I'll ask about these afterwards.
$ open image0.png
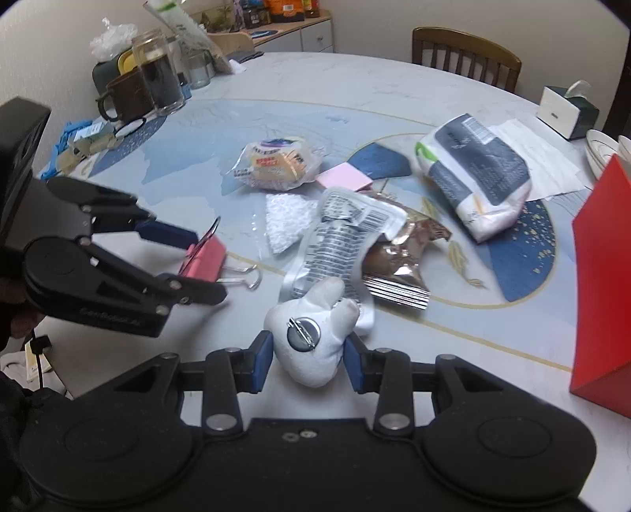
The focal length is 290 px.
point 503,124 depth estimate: 14 in
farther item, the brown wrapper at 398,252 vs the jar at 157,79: The jar
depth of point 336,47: 41 in
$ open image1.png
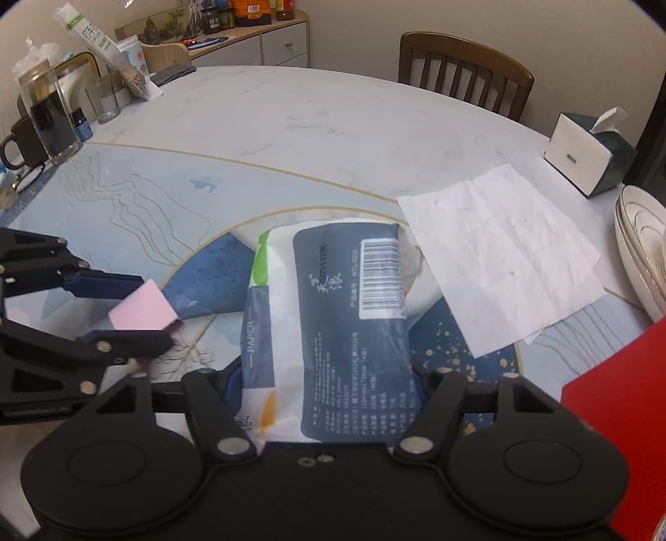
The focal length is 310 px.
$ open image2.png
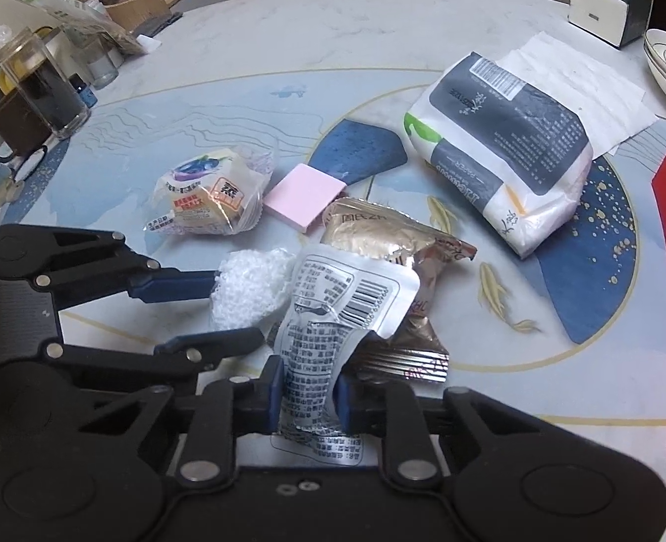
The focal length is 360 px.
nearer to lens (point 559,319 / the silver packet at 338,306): The silver packet at 338,306
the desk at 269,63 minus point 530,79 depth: 3 in
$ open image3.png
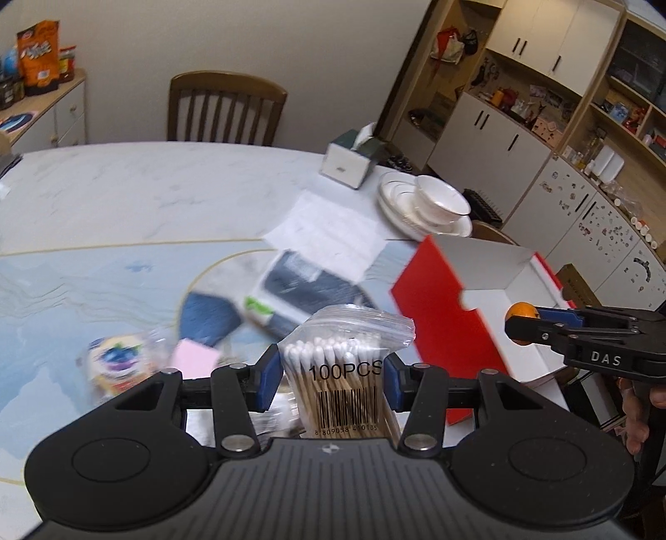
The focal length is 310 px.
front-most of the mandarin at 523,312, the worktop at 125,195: The mandarin
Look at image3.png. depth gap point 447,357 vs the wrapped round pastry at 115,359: 5 in
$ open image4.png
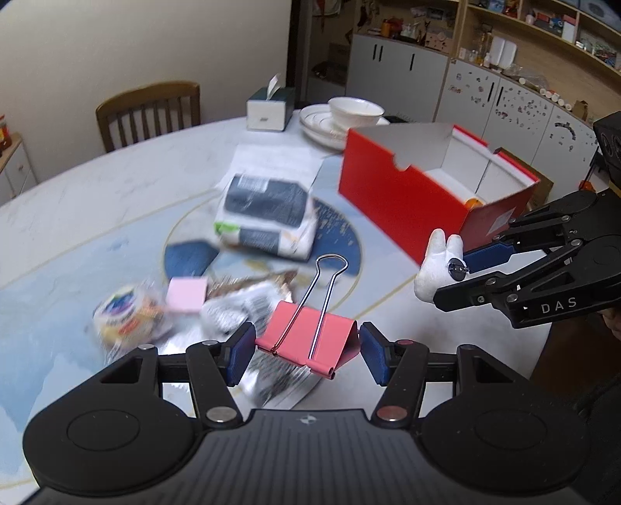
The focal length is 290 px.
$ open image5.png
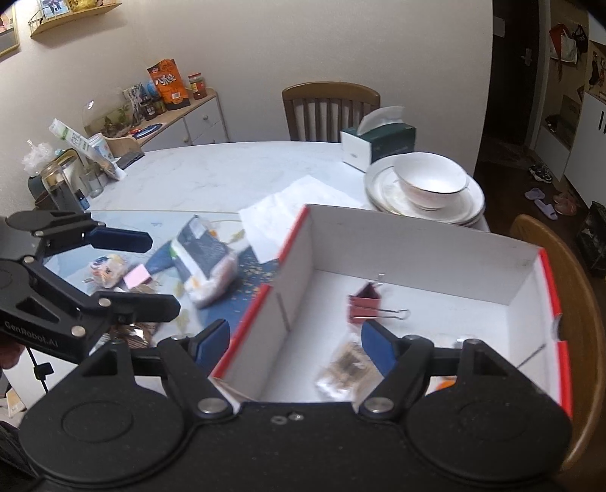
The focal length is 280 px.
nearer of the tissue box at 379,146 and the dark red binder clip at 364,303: The dark red binder clip
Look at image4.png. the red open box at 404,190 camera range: 13 in
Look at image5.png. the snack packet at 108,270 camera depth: 15 in
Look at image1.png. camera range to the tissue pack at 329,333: 4 in
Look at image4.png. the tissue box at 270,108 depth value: 22 in
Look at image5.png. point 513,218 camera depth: 57 in
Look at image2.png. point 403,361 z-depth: 6 in
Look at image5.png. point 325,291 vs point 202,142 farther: Point 202,142
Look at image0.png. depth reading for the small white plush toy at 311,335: 5 in
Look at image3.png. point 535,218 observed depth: 68 in
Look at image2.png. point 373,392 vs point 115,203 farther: Point 115,203
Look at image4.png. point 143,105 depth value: 37 in
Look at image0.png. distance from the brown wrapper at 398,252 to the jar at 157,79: 20 in
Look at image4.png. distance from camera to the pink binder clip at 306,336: 6 in
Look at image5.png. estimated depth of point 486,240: 10 in
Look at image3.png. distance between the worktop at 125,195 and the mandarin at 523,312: 21 in
